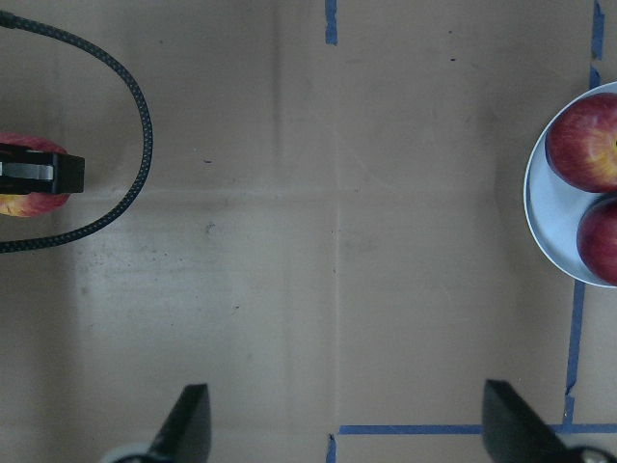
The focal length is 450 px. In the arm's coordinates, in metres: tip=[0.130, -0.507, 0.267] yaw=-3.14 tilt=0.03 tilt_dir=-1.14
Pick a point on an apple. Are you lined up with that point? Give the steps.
Apple: pixel (581, 137)
Going straight down, the gripper lands at: (328, 270)
Error right in the picture ≈ 0.194 m
Error up in the picture ≈ 0.112 m
Picture right, in the arm's axes = (cos(yaw), sin(yaw)) = (cos(-3.14), sin(-3.14)) = (-1.000, -0.002)
Picture up, in the arm's axes = (-sin(yaw), cos(yaw)) = (0.002, -1.000)
Move = error right × picture right + error up × picture up = 0.194 × (-1.000, -0.002) + 0.112 × (0.002, -1.000) = (-0.194, -0.112) m
New position = tip + move = (0.130, -0.507) + (-0.194, -0.112) = (-0.064, -0.619) m
Length of the move = √((-0.194)² + (-0.112)²) = 0.224 m
Lined up (within 0.02 m)? 0.224 ≥ 0.02, so no
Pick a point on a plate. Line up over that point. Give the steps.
Plate: pixel (555, 206)
Going straight down, the gripper lands at: (328, 270)
Error right in the picture ≈ 0.207 m
Error up in the picture ≈ 0.057 m
Picture right, in the arm's axes = (cos(yaw), sin(yaw)) = (cos(-3.14), sin(-3.14)) = (-1.000, -0.002)
Picture up, in the arm's axes = (-sin(yaw), cos(yaw)) = (0.002, -1.000)
Move = error right × picture right + error up × picture up = 0.207 × (-1.000, -0.002) + 0.057 × (0.002, -1.000) = (-0.207, -0.057) m
New position = tip + move = (0.130, -0.507) + (-0.207, -0.057) = (-0.077, -0.564) m
Length of the move = √((-0.207)² + (-0.057)²) = 0.215 m
Lined up to begin with (within 0.02 m)? 0.215 ≥ 0.02, so no
